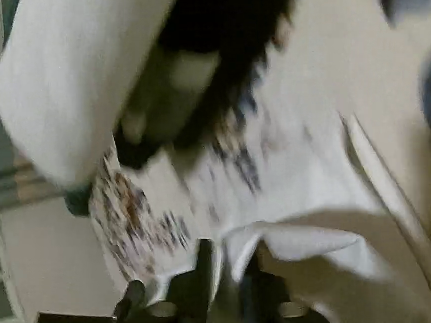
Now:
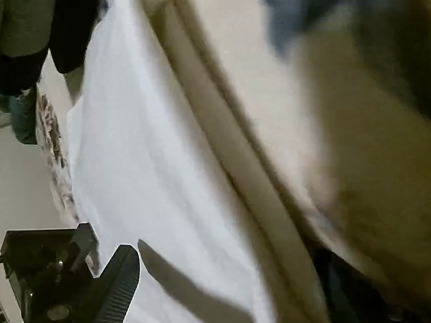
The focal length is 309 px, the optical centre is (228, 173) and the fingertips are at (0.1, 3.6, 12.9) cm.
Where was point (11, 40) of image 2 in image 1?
[156, 121]
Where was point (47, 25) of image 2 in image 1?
[190, 110]
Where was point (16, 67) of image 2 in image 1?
[144, 148]
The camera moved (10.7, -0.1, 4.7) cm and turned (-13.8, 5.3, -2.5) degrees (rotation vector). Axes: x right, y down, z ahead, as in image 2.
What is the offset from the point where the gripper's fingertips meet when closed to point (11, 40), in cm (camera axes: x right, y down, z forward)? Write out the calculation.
Match in image 1: (156, 121)
Lens distortion: too large to triangulate
Depth ≈ 18.8 cm
Right of the camera ≈ -17.8 cm
Down from the camera ≈ -10.9 cm
Offset = (right, down, depth) − fingertips = (-17.8, -10.9, 18.8) − (0.1, 3.6, 12.9) = (-17.9, -14.5, 5.9) cm
Between the fingers? no
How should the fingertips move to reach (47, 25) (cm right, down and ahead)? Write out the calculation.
Match in image 1: (190, 110)
Lens distortion: too large to triangulate
Depth ≈ 19.9 cm
Right of the camera ≈ -14.9 cm
Down from the camera ≈ -12.2 cm
Offset = (right, down, depth) − fingertips = (-14.9, -12.2, 19.9) − (0.1, 3.6, 12.9) = (-15.0, -15.8, 7.0) cm
Between the fingers? no
